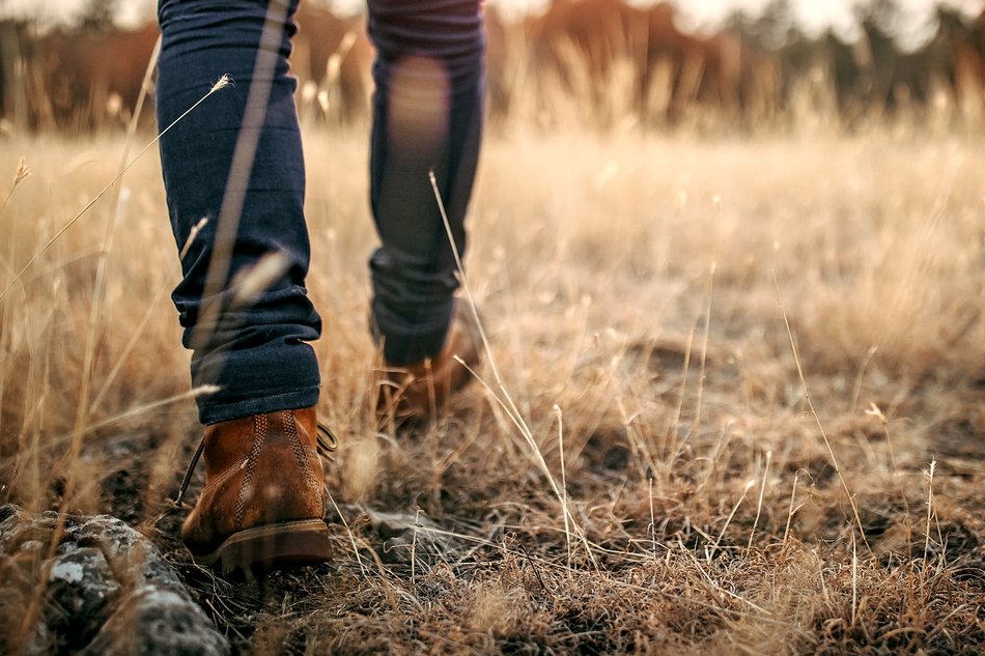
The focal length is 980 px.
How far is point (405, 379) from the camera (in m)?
0.958
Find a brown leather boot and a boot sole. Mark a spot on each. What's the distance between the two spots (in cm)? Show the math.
Brown leather boot: pixel (261, 494), depth ≈ 66.0 cm
Boot sole: pixel (273, 547), depth ≈ 66.0 cm
Gap in the image plane ≈ 3.7 cm
Depth gap = 66.0 - 66.0 = 0.0 cm
Total distance = √(gap in the image plane² + depth gap²) = √(3.7² + 0.0²) = 3.7 cm
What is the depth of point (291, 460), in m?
0.673
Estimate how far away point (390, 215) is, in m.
0.903
